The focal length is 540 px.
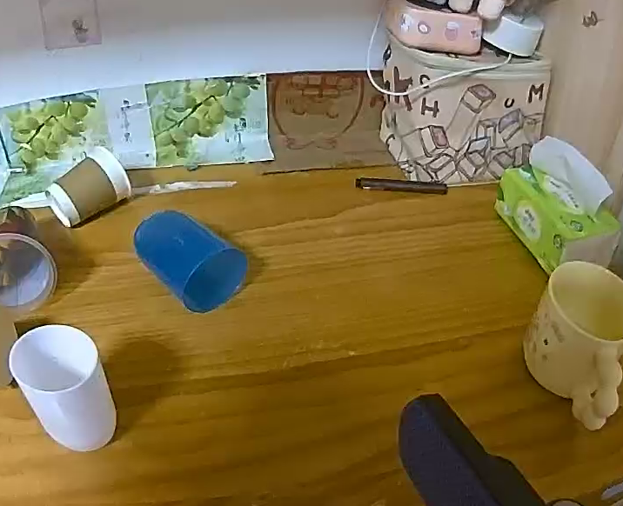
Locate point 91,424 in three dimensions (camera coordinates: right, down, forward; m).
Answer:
(-0.151, 0.124, 0.345)

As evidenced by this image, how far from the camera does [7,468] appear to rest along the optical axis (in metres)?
0.342

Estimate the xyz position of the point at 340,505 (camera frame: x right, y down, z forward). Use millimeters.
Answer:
(28, 178, 355)

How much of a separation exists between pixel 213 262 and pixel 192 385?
0.365ft

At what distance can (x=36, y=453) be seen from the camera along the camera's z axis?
0.358 m

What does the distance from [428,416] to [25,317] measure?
0.464 m

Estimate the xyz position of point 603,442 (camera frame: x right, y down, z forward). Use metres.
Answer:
(0.264, 0.160, 0.400)

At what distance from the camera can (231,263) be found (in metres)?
0.487

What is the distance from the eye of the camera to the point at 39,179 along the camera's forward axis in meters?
0.657

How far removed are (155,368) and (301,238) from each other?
222mm

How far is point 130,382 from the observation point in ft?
1.380

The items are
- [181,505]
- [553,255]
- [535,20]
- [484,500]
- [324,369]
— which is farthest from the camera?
[535,20]

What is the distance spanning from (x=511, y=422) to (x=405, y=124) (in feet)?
1.259

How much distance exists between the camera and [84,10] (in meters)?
0.561

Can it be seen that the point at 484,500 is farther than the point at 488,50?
No

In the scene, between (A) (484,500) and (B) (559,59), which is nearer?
(A) (484,500)

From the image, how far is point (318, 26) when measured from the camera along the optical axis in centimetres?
65.3

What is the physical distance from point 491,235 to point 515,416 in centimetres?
24.5

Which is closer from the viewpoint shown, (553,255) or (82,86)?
(553,255)

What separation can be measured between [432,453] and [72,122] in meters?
0.674

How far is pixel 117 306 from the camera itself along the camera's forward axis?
48.7 centimetres

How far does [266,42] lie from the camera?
650 mm

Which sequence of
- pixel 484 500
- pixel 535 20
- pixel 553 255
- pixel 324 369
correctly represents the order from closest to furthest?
pixel 484 500 → pixel 324 369 → pixel 553 255 → pixel 535 20
